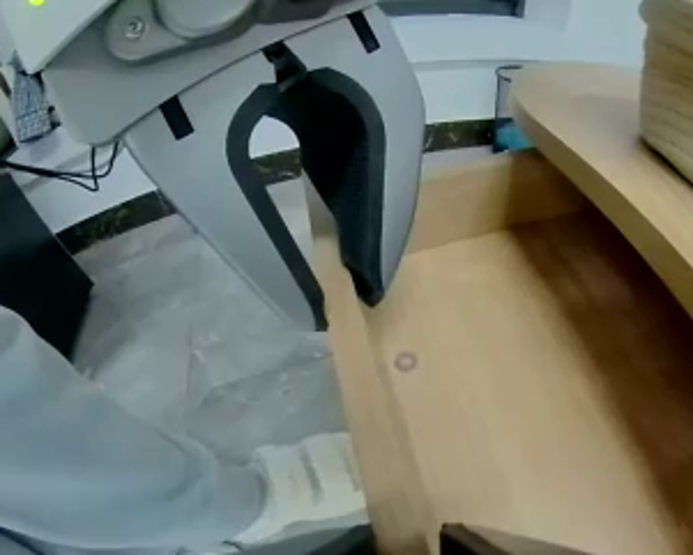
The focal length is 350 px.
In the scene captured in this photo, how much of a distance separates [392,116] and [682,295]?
0.13 meters

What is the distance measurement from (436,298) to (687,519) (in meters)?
0.19

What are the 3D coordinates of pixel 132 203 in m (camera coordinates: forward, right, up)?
(1.063, -0.674, 0.252)

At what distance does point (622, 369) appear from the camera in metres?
0.15

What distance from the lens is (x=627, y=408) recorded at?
0.14 m

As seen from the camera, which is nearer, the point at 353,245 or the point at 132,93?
the point at 132,93

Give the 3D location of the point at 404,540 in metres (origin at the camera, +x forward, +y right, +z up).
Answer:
(0.088, 0.016, -0.083)

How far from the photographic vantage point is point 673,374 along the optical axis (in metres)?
0.14

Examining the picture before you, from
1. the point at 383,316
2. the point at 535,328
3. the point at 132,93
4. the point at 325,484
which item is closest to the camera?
the point at 132,93

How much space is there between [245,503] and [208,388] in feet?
0.99

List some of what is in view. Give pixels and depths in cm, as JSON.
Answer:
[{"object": "light wooden drawer", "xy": [583, 401], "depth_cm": 14.6}]

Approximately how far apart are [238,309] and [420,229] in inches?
23.84

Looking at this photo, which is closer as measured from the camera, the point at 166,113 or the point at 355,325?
the point at 166,113

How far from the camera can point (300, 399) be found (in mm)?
576

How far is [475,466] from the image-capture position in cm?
14.0

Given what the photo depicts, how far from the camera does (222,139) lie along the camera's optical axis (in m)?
0.11

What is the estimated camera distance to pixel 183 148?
0.10 meters

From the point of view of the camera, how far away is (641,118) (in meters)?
0.16
